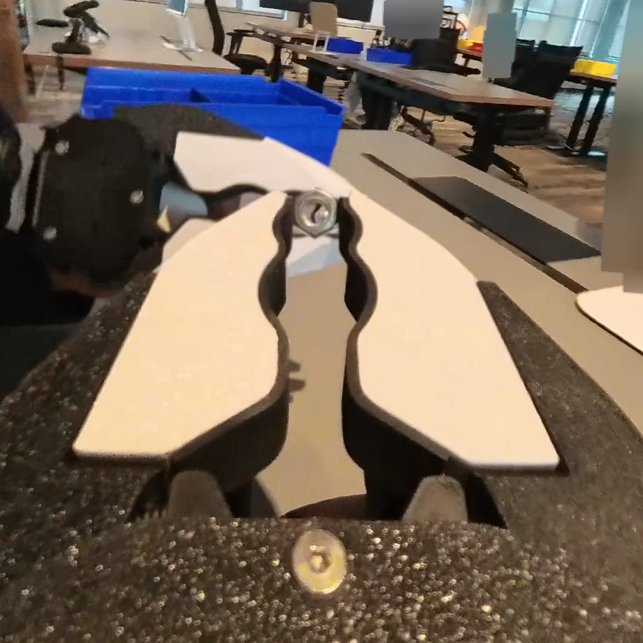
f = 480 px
The silver hex nut at (314, 211) lies at a distance from the surface at (332, 386) of about 18.3 cm.
Between the surface at (176, 495) and the surface at (403, 460), the distance is 3.2 cm.
As for the silver hex nut at (314, 211) and the surface at (284, 175), the farther away is the surface at (284, 175).
